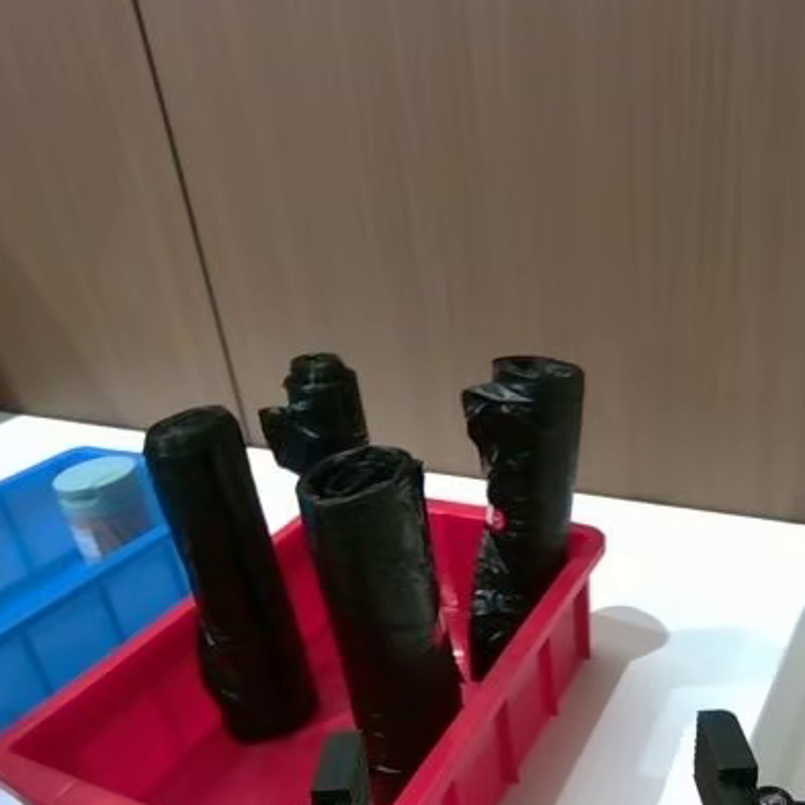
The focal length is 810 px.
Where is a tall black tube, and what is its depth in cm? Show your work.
Location: (250, 644)
Endpoints: (192, 584), (274, 560)
Size in pixels = sqrt((274 - 192)**2 + (584 - 560)**2) = 85 px
Actual size ~ 3.7 cm
Depth = focal length * actual size / size in pixels = 810 * 3.7 / 85 = 35.3 cm
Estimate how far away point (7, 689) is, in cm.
39.3
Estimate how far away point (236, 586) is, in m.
0.360
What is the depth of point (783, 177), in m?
0.455
